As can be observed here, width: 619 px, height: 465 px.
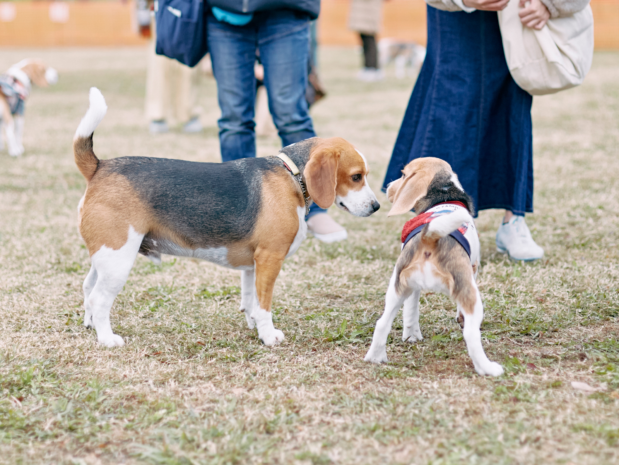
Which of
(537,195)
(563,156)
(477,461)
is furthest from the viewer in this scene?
(563,156)

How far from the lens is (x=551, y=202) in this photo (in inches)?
220

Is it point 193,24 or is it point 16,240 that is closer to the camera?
point 193,24

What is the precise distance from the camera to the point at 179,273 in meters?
4.10

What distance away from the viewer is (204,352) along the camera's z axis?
2.97 meters

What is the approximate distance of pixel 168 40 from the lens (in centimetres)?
406

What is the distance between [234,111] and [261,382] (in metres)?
2.04

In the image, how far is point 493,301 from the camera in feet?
11.4

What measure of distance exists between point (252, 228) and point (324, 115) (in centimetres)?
807

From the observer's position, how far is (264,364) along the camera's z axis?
2844 millimetres

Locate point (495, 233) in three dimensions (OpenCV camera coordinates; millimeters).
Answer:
(1417, 4, 4883)

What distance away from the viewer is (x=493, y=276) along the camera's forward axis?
12.8ft

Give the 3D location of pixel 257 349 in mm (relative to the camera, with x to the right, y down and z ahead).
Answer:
(-249, 554, 3011)

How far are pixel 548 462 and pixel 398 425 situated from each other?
503 millimetres

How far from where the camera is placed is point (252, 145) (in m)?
4.21

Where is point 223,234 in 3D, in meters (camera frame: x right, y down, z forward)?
(-0.41, 0.01, 3.01)

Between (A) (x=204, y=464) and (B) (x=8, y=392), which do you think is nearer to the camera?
(A) (x=204, y=464)

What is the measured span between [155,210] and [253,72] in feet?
5.16

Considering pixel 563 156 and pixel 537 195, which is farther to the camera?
pixel 563 156

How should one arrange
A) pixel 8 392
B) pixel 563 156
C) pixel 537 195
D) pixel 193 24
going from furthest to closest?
pixel 563 156, pixel 537 195, pixel 193 24, pixel 8 392

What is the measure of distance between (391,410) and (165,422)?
84 centimetres

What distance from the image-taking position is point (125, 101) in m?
12.8

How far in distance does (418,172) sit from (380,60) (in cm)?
1607
